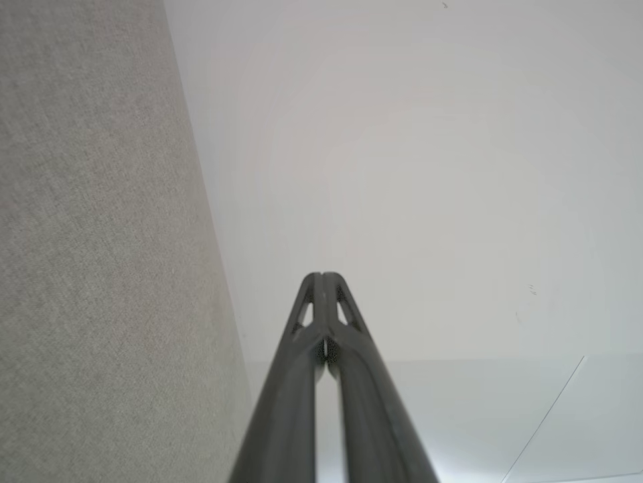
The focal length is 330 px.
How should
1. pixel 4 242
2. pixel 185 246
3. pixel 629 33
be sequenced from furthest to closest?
pixel 629 33 > pixel 185 246 > pixel 4 242

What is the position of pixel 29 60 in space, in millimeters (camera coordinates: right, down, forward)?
(-136, -84, 145)

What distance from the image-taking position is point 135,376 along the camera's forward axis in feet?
0.740

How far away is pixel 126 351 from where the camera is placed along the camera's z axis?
21.6cm

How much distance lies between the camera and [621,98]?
0.433 m

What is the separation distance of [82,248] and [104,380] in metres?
0.081

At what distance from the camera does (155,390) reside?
25.0 centimetres

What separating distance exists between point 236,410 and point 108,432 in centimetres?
29.2

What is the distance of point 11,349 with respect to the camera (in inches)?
5.57

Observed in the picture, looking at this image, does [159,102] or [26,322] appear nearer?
[26,322]

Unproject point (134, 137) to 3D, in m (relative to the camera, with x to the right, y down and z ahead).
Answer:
(-0.129, -0.071, 0.223)

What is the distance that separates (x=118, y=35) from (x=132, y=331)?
196 millimetres

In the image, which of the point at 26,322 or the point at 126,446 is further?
the point at 126,446

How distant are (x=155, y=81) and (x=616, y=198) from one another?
2.117 ft

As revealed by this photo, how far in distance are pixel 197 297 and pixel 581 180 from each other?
565 millimetres

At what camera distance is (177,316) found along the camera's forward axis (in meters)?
0.283

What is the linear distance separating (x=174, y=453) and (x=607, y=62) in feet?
2.207

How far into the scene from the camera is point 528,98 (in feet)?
1.480

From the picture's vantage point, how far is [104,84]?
0.637 ft

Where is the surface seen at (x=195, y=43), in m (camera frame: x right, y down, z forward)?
(-0.179, -0.280, 0.454)

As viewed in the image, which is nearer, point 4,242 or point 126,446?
point 4,242

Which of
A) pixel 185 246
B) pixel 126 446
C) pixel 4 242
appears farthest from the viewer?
pixel 185 246

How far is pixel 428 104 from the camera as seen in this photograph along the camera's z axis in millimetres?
468
